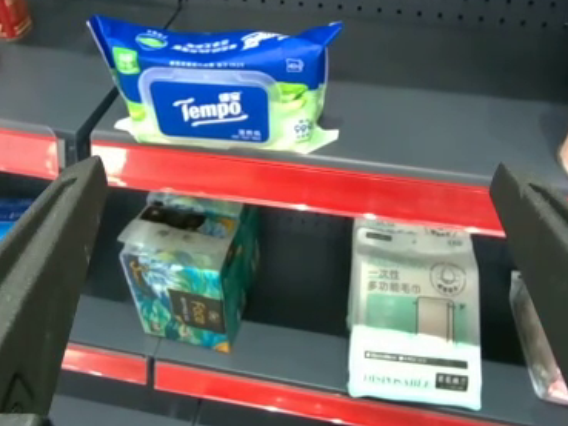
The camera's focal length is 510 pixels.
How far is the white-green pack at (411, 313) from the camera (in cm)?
68.4
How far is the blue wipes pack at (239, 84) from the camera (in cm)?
40.2
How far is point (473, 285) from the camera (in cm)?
71.1
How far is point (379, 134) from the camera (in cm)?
45.6
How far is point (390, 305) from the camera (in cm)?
70.2
